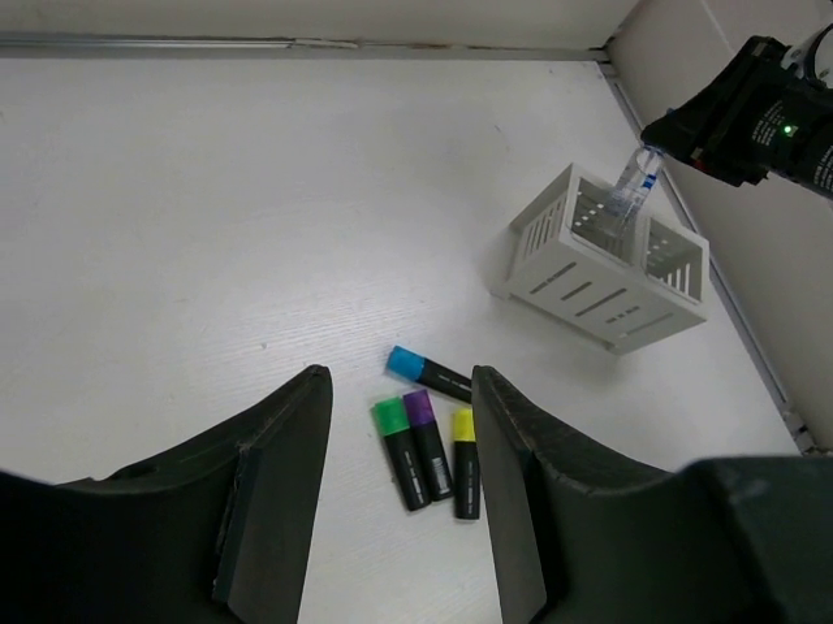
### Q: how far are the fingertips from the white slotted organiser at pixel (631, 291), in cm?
42.6

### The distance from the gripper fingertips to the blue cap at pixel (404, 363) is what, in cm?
35.4

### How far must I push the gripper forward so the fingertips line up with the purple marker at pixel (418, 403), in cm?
16.5

